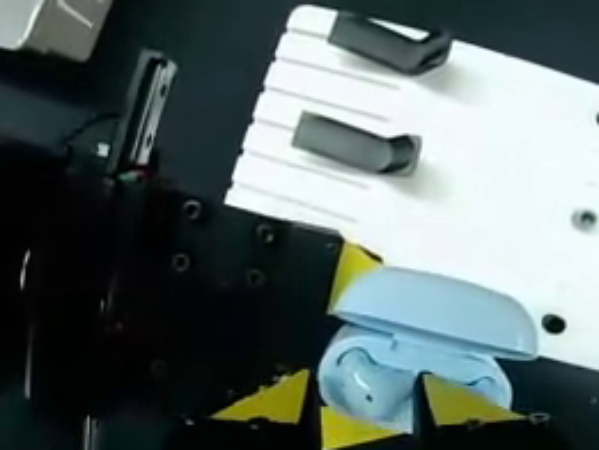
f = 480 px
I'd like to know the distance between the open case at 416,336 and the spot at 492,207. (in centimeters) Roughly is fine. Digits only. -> 16
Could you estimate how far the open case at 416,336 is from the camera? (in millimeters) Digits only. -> 111
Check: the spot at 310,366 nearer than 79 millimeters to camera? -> no
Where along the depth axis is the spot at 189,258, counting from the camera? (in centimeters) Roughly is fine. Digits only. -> 13
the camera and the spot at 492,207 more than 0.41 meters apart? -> no
